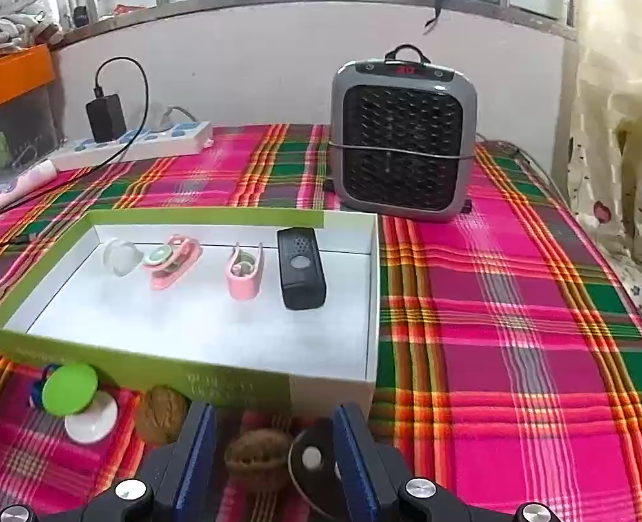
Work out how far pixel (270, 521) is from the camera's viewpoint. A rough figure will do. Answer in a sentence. Seen from the camera, pixel (270, 521) lies at a depth of 6 inches.
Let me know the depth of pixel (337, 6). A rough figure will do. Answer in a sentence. In camera coordinates, pixel (337, 6) has a depth of 21 inches.
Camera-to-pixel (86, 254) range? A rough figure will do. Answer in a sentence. The distance between the lens and pixel (86, 254) is 12 inches.
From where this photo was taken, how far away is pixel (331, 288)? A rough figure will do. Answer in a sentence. The scene depth at pixel (331, 288) is 10 inches.
